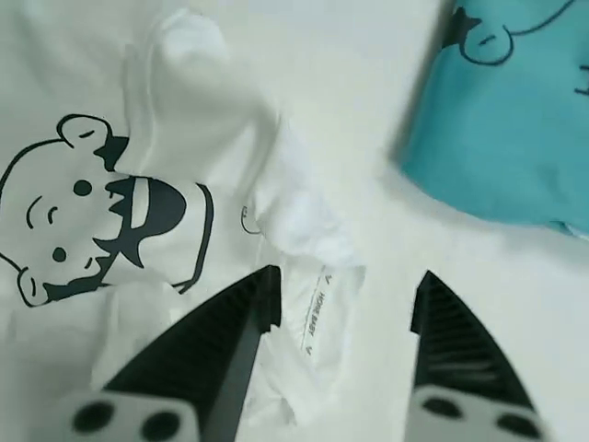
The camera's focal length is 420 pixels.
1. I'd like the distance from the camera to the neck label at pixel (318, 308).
The estimated depth of the neck label at pixel (318, 308) from the camera is 0.26 metres.
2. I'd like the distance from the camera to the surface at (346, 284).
The estimated depth of the surface at (346, 284) from the camera is 0.26 metres.
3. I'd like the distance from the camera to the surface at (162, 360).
The estimated depth of the surface at (162, 360) from the camera is 0.09 metres.
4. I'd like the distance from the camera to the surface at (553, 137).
The estimated depth of the surface at (553, 137) from the camera is 0.22 metres.
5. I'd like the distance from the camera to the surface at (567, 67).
The estimated depth of the surface at (567, 67) from the camera is 0.22 metres.
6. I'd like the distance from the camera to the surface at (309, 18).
The estimated depth of the surface at (309, 18) from the camera is 0.23 metres.
